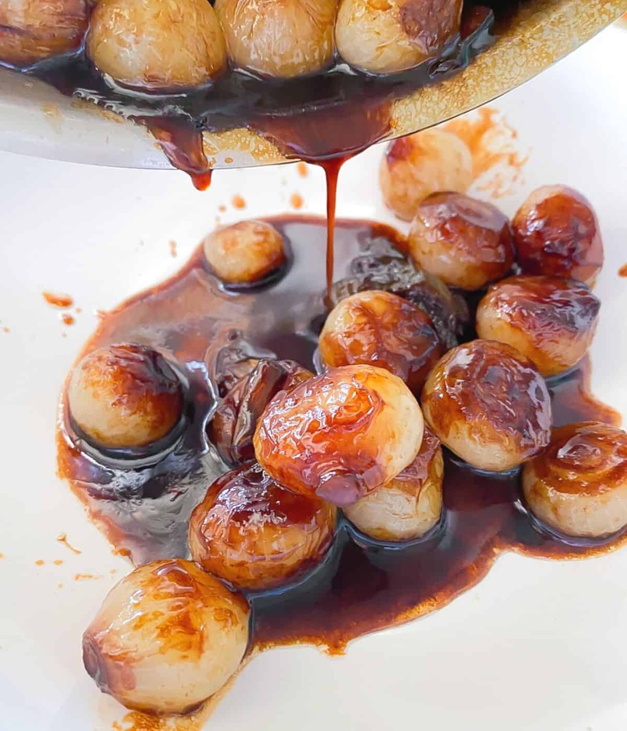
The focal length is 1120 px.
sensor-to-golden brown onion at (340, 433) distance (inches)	8.1
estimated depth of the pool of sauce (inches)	9.8
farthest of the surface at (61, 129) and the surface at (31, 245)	surface at (31, 245)
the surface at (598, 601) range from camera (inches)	8.9
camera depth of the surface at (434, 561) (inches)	9.2
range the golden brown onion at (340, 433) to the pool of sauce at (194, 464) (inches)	2.1
